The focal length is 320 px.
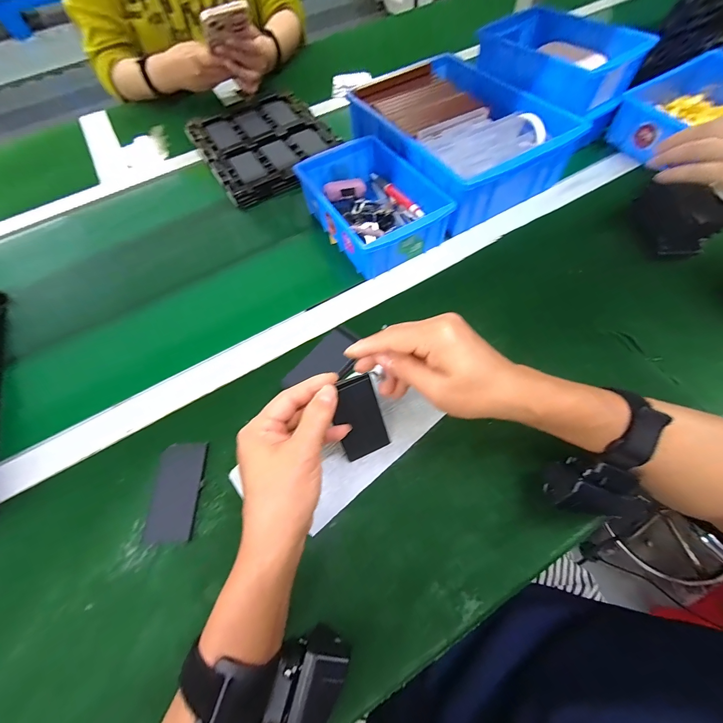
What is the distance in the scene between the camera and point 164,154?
578 mm

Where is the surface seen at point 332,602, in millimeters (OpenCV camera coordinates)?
(-23, 190, 252)

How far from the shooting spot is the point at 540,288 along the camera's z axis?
0.415 metres

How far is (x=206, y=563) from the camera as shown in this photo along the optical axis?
0.281m

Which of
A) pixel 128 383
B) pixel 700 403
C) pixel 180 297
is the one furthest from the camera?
pixel 180 297

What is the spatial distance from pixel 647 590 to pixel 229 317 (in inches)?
46.72

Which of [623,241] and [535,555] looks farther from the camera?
[623,241]

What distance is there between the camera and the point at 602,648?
0.857 feet

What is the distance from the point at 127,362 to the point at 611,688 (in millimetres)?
620

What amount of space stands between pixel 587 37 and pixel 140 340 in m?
0.781

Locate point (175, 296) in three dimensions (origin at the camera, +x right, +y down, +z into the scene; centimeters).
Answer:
(-30.0, -10.5, 51.4)

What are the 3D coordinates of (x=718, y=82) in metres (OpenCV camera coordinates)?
(0.552, -0.431, 0.493)

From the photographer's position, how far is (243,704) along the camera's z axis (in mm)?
183

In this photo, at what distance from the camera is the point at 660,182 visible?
0.363 meters

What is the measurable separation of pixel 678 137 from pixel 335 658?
2.003 ft

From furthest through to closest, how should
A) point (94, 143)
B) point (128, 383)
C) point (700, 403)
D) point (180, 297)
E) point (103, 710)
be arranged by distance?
point (94, 143), point (180, 297), point (128, 383), point (700, 403), point (103, 710)

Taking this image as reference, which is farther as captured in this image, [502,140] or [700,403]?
[502,140]

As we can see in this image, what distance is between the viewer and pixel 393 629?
0.243 meters

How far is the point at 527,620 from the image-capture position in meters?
0.344

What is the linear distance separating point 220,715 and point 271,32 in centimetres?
100.9

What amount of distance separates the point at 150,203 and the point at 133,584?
0.530 metres

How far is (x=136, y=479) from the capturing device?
31.1 cm
